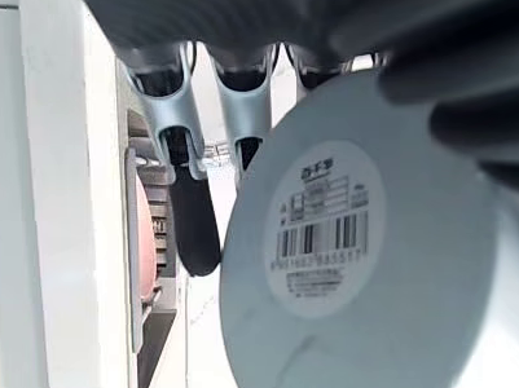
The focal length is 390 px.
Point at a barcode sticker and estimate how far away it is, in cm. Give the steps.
Pixel: (326, 216)
Opposite edges: (308, 315), (341, 141)
Size in pixels = √((341 − 308)² + (315 − 141)²) = 177 px
Actual size ≈ 4.4 cm
Distance from the camera = focal length × actual size / size in pixels = 390 × 4.4 / 177 = 9.7 cm
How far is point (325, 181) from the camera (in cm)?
9.8
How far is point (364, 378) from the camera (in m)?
0.080
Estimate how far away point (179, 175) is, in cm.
14.3
